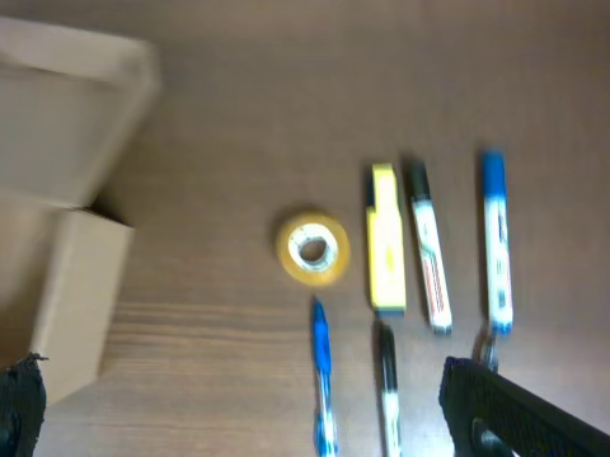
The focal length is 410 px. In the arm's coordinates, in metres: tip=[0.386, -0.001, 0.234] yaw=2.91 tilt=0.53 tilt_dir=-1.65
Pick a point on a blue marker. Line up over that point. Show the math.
Blue marker: pixel (497, 248)
Spot straight below the gripper: (274, 297)
Gap right in the image ~ 0.172 m
Gap up in the image ~ 0.041 m
Image right, in the arm's axes = (cos(yaw), sin(yaw)) = (cos(2.91), sin(2.91)) = (-0.973, 0.230)
Image up, in the arm's axes = (-sin(yaw), cos(yaw)) = (-0.230, -0.973)
Move = gap right * image right + gap up * image up = 0.172 * (-0.973, 0.230) + 0.041 * (-0.230, -0.973) = (-0.177, 0.000) m
Target = tip + move = (0.386, -0.001) + (-0.177, 0.000) = (0.209, -0.001) m
Length of the move = sqrt((-0.177)**2 + 0.000**2) = 0.177 m
Lined up to begin with (within 0.02 m)? 0.177 >= 0.02, so no
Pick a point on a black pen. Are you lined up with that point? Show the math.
Black pen: pixel (390, 405)
Spot straight below the gripper: (274, 297)
Gap right in the image ~ 0.091 m
Gap up in the image ~ -0.081 m
Image right, in the arm's axes = (cos(yaw), sin(yaw)) = (cos(2.91), sin(2.91)) = (-0.973, 0.230)
Image up, in the arm's axes = (-sin(yaw), cos(yaw)) = (-0.230, -0.973)
Move = gap right * image right + gap up * image up = 0.091 * (-0.973, 0.230) + (-0.081) * (-0.230, -0.973) = (-0.070, 0.100) m
Target = tip + move = (0.386, -0.001) + (-0.070, 0.100) = (0.316, 0.099) m
Length of the move = sqrt((-0.070)**2 + 0.100**2) = 0.122 m
Lined up (within 0.02 m)? 0.122 >= 0.02, so no
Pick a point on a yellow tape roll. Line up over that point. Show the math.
Yellow tape roll: pixel (310, 227)
Spot straight below the gripper: (274, 297)
Gap right in the image ~ 0.030 m
Gap up in the image ~ 0.056 m
Image right, in the arm's axes = (cos(yaw), sin(yaw)) = (cos(2.91), sin(2.91)) = (-0.973, 0.230)
Image up, in the arm's axes = (-sin(yaw), cos(yaw)) = (-0.230, -0.973)
Move = gap right * image right + gap up * image up = 0.030 * (-0.973, 0.230) + 0.056 * (-0.230, -0.973) = (-0.042, -0.048) m
Target = tip + move = (0.386, -0.001) + (-0.042, -0.048) = (0.344, -0.049) m
Length of the move = sqrt((-0.042)**2 + (-0.048)**2) = 0.064 m
Lined up to begin with (within 0.02 m)? 0.064 >= 0.02, so no
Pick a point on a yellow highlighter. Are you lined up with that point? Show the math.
Yellow highlighter: pixel (386, 267)
Spot straight below the gripper: (274, 297)
Gap right in the image ~ 0.088 m
Gap up in the image ~ 0.026 m
Image right, in the arm's axes = (cos(yaw), sin(yaw)) = (cos(2.91), sin(2.91)) = (-0.973, 0.230)
Image up, in the arm's axes = (-sin(yaw), cos(yaw)) = (-0.230, -0.973)
Move = gap right * image right + gap up * image up = 0.088 * (-0.973, 0.230) + 0.026 * (-0.230, -0.973) = (-0.092, -0.005) m
Target = tip + move = (0.386, -0.001) + (-0.092, -0.005) = (0.294, -0.006) m
Length of the move = sqrt((-0.092)**2 + (-0.005)**2) = 0.092 m
Lined up (within 0.02 m)? 0.092 >= 0.02, so no
